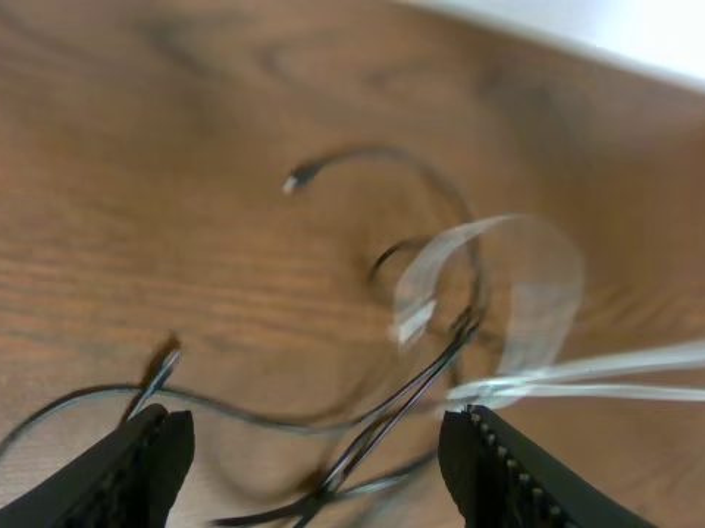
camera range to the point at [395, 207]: 442 millimetres
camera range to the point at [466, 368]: 446 millimetres
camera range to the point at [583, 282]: 543 millimetres
